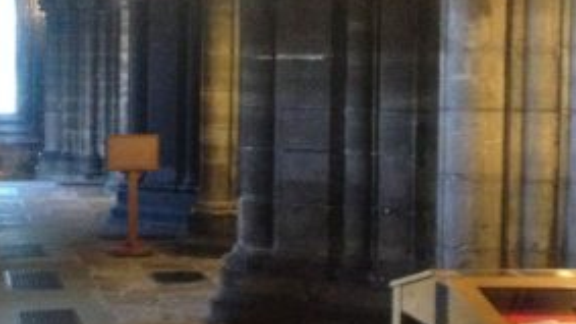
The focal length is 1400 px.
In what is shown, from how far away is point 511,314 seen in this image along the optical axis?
4812 mm

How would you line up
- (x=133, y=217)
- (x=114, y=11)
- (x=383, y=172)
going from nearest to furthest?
(x=383, y=172)
(x=133, y=217)
(x=114, y=11)

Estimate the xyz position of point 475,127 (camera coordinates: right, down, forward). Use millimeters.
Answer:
(964, -181, 7313)

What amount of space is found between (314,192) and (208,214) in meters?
5.69

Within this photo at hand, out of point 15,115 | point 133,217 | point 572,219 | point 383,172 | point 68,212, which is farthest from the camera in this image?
point 15,115

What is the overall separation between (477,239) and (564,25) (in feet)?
3.87

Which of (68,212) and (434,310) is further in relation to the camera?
(68,212)

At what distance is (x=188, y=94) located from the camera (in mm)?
18790

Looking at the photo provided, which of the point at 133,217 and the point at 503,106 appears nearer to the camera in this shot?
the point at 503,106

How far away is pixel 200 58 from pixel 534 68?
10.4 meters

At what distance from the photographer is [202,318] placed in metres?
11.5

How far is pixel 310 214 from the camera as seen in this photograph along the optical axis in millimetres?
10743

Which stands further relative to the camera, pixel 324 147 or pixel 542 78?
pixel 324 147

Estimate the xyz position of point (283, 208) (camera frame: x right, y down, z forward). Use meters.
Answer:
(-0.03, 0.36, 10.86)

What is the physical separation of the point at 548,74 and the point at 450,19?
59 centimetres

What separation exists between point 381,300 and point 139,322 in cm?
212

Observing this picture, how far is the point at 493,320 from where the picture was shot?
168 inches

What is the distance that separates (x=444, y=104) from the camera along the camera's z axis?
24.4 ft

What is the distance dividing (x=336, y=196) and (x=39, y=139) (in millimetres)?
23673

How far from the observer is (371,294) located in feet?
34.1

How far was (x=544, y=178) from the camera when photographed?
726 centimetres

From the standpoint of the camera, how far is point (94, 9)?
2643cm

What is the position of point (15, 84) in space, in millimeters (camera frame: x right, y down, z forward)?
(-8508, -2406, 43101)
